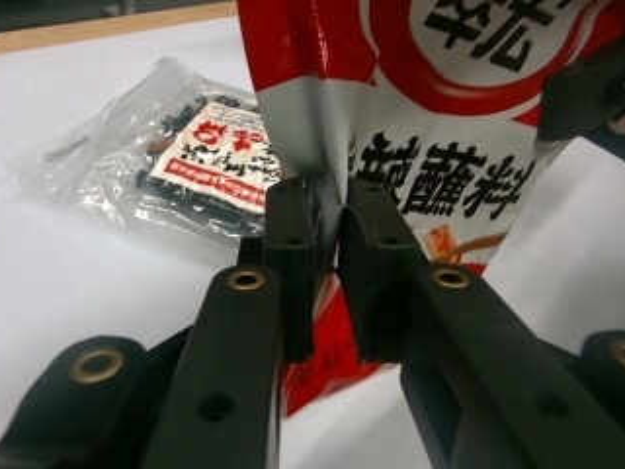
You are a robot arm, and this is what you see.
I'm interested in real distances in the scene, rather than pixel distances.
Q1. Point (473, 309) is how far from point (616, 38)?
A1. 13.1 centimetres.

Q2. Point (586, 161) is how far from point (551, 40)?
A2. 39.5 centimetres.

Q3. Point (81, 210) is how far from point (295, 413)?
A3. 17.8 centimetres.

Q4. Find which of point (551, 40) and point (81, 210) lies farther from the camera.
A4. Point (81, 210).

